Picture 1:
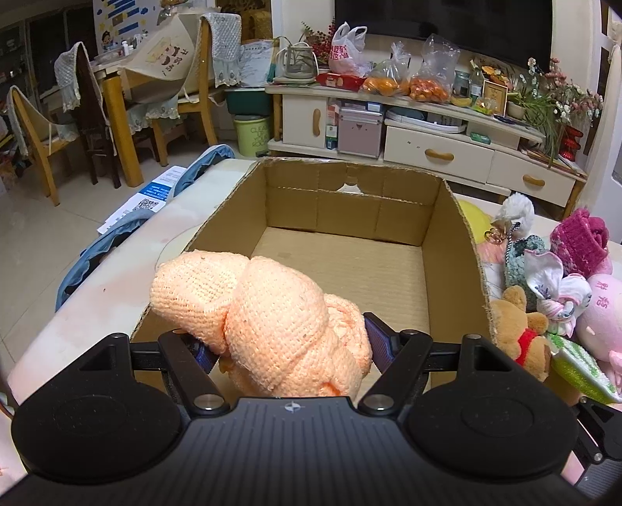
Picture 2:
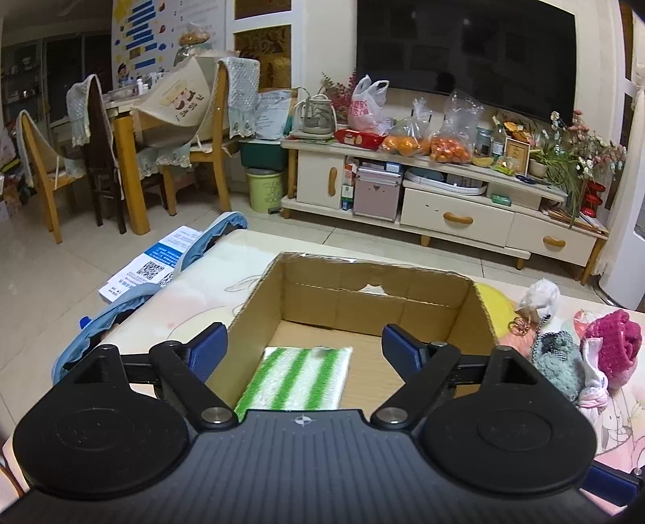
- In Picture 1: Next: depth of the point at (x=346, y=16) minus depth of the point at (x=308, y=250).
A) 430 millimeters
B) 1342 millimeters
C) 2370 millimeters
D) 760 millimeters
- D
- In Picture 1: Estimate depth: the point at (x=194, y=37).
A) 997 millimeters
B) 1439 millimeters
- A
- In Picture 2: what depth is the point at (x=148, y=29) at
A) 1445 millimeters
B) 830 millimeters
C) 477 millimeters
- A
